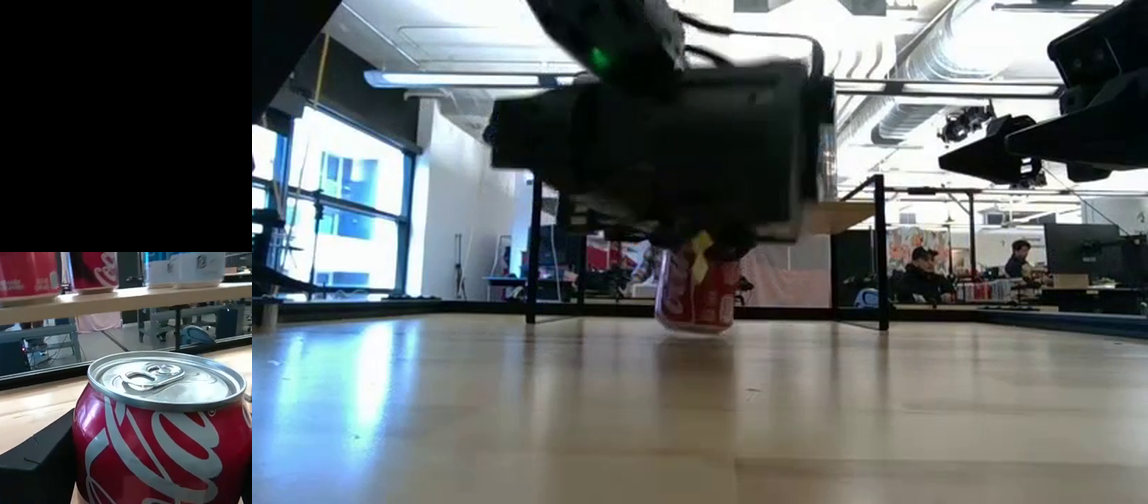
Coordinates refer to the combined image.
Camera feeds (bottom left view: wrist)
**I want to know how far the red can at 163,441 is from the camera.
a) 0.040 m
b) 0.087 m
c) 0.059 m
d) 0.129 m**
c) 0.059 m

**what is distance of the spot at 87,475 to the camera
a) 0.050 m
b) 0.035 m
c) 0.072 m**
c) 0.072 m

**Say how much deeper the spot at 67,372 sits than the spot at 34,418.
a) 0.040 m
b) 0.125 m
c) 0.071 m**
b) 0.125 m

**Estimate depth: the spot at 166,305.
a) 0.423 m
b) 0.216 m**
b) 0.216 m

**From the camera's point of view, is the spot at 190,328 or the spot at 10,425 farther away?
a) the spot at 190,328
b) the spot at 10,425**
a) the spot at 190,328

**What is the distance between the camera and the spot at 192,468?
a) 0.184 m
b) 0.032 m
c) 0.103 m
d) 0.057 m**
d) 0.057 m

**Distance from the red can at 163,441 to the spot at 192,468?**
0.010 m

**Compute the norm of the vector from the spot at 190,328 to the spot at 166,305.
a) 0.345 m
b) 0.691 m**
a) 0.345 m

